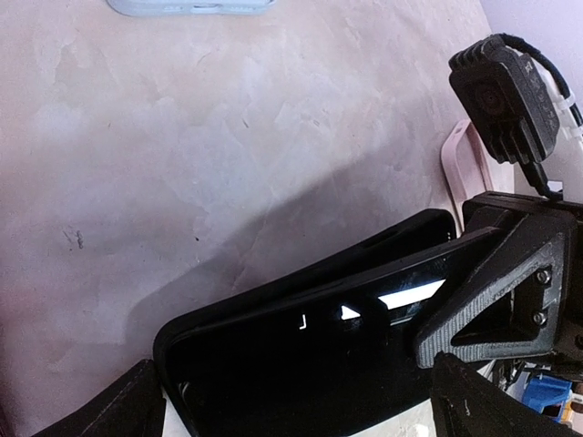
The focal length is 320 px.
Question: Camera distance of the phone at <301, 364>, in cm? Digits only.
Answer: 10.2

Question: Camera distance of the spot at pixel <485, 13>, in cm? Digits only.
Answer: 38.8

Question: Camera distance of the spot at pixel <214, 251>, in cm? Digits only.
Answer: 11.3

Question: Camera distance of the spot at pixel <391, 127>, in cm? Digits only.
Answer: 17.9

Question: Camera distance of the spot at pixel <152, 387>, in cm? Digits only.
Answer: 8.7

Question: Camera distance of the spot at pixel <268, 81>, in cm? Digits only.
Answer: 12.7

